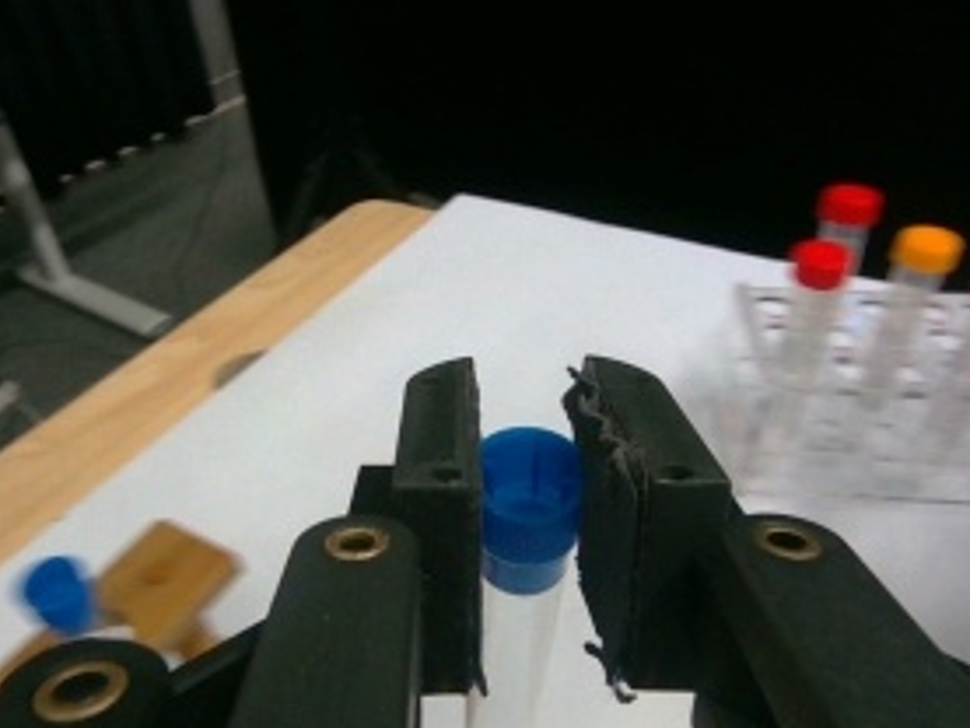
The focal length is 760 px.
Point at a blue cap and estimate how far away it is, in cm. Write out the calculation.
Position in the image: (530, 456)
Edge pixels: (530, 428), (530, 593)
Apparent size = 593 - 428 = 165 px
Actual size ≈ 2.1 cm
Depth = focal length * actual size / apparent size = 760 * 2.1 / 165 = 9.7 cm
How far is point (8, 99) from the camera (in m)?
1.95
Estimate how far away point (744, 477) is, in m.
0.37
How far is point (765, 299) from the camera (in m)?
0.38
